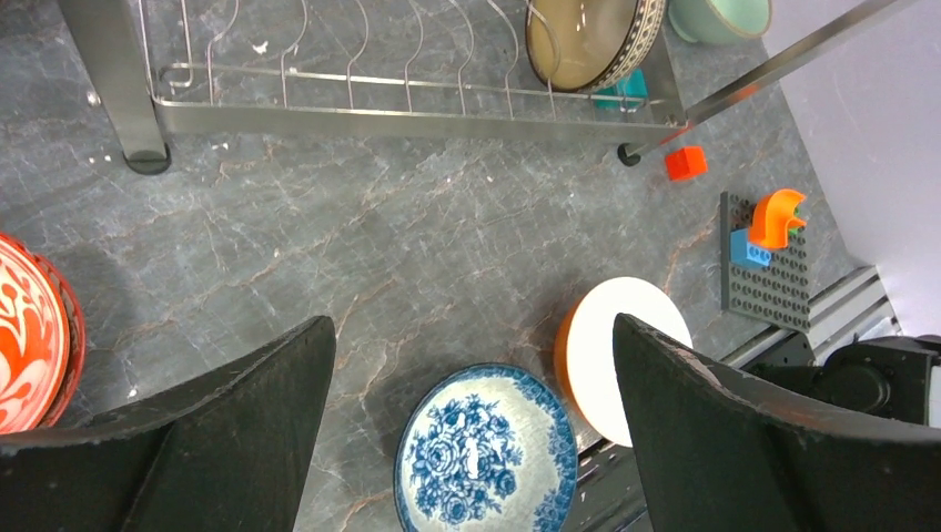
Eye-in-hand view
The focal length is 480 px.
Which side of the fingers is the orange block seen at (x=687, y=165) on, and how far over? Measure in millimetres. right by 204
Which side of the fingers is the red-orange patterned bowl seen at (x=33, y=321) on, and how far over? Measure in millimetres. left by 195
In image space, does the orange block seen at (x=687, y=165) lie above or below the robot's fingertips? above
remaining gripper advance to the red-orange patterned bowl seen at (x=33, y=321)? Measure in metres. 0.04
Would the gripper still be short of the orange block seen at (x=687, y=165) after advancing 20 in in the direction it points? no
